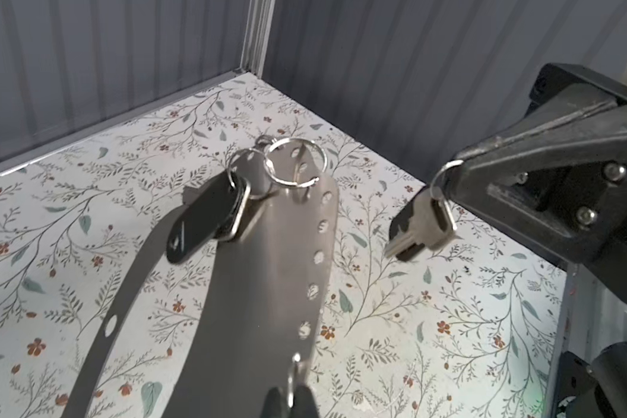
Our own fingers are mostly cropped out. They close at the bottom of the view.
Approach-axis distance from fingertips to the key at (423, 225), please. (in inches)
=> 3.4 inches
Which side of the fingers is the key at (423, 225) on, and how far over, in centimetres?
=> 6.2 centimetres to the right
